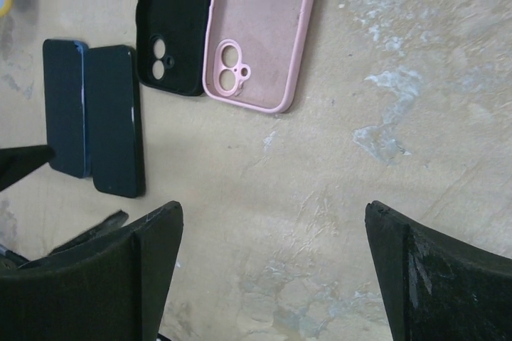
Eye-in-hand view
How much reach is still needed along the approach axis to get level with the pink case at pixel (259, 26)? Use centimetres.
14.0 cm in the pointing direction.
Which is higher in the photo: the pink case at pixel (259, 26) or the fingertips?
The pink case at pixel (259, 26) is higher in the photo.
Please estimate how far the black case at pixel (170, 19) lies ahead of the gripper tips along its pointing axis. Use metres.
0.178 m ahead.
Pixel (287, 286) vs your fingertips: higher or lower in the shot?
In the shot, pixel (287, 286) appears lower than the fingertips.
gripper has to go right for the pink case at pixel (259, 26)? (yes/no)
No
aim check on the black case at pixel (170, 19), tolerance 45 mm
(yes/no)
No
